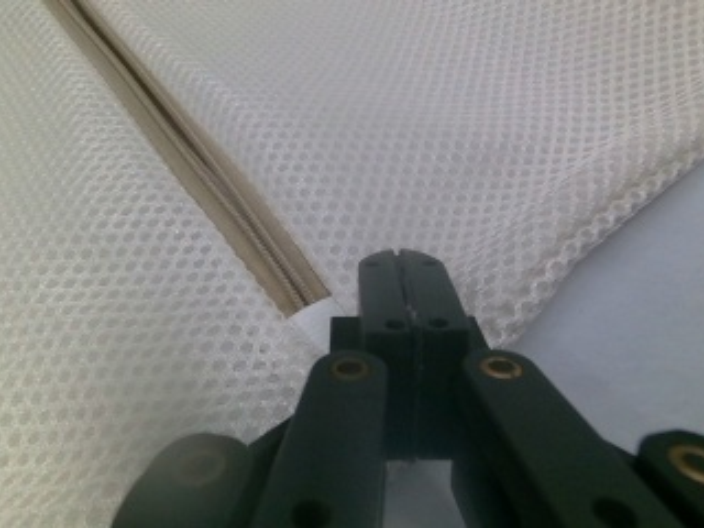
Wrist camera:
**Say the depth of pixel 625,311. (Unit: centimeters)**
about 10.3cm

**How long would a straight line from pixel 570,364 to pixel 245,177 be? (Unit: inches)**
about 3.4in

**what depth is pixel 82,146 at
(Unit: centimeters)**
about 13.9cm

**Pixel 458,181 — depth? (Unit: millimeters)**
about 112mm

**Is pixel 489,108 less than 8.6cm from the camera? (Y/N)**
N

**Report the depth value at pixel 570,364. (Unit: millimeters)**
about 99mm

